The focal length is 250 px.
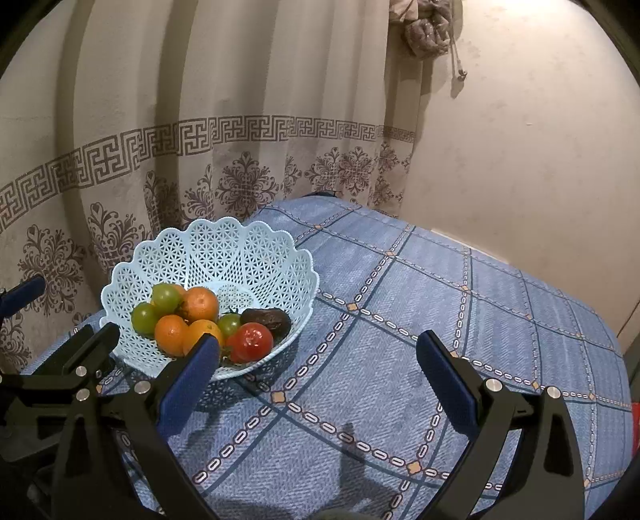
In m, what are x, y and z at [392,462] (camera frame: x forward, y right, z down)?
(0.136, 0.056, 0.151)

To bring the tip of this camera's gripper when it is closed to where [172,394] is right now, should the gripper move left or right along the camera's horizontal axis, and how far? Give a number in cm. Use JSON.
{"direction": "left", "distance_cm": 4.9}

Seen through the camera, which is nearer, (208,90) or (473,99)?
(208,90)

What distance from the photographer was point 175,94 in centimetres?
22.5

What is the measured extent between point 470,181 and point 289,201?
0.828 metres

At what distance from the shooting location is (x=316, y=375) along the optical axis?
0.198 metres

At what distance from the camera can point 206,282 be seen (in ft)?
0.909

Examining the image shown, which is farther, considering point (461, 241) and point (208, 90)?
point (461, 241)

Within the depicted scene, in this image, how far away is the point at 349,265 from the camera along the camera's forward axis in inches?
12.90

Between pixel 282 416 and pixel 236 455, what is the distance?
0.049 meters

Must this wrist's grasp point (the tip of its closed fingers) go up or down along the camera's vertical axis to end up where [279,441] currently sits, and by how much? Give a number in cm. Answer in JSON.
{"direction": "down", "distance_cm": 9.4}

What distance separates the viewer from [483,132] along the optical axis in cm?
72.7

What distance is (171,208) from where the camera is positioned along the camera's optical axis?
1.136 ft

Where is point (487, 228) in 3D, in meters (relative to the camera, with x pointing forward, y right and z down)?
(0.883, 0.737, -0.154)

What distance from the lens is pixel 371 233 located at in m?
0.413

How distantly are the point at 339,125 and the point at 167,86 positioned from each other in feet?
1.385

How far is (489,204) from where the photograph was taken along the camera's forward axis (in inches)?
32.99

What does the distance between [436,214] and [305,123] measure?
0.762m

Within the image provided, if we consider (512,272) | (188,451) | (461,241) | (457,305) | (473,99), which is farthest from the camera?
(461,241)

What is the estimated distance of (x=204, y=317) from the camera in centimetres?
20.6

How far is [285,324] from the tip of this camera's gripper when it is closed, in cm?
6.3

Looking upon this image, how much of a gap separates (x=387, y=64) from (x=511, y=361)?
3.323ft

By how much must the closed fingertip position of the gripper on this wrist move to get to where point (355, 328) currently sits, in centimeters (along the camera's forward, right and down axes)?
(11.4, 3.7, 2.9)

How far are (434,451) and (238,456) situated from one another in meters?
0.152

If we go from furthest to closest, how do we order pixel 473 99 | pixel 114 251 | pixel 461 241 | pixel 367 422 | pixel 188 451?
pixel 461 241 → pixel 473 99 → pixel 114 251 → pixel 367 422 → pixel 188 451

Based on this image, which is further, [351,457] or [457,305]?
[457,305]

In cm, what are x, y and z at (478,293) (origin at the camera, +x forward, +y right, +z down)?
(30.5, 23.5, 4.3)
